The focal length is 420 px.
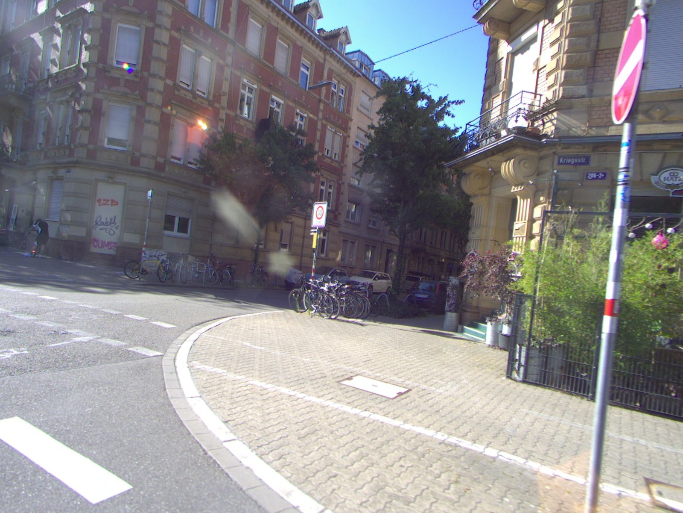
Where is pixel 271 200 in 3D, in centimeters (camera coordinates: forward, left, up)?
(2197, 366, 278)

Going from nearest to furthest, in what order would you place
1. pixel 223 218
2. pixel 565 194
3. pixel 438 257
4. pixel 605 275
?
pixel 605 275 → pixel 565 194 → pixel 223 218 → pixel 438 257

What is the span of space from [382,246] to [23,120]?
1076 inches

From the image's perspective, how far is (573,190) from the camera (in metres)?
9.00

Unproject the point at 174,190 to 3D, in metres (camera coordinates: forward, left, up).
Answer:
(20.68, 8.26, 3.15)

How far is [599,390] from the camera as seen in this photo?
5.96 m

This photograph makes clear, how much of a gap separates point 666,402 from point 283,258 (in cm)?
2397

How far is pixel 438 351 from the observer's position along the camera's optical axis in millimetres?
8263

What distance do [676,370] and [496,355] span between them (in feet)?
9.36

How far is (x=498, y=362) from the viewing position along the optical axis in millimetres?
7695

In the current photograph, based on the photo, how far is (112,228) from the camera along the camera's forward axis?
19305mm

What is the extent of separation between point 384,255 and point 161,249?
22754 millimetres

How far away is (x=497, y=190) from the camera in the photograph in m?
11.2

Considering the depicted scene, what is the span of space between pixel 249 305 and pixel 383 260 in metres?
27.0

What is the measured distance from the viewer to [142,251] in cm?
1931

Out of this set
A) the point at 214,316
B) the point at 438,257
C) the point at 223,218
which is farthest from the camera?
the point at 438,257

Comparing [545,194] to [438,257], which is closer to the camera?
[545,194]

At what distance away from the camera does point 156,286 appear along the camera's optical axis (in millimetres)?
15270

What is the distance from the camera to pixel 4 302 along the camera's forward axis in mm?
8061

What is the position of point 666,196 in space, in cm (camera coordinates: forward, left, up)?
(848, -638, 113)

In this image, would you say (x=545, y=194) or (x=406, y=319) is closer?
(x=545, y=194)

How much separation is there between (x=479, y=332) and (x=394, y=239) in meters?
30.3

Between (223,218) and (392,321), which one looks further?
(223,218)
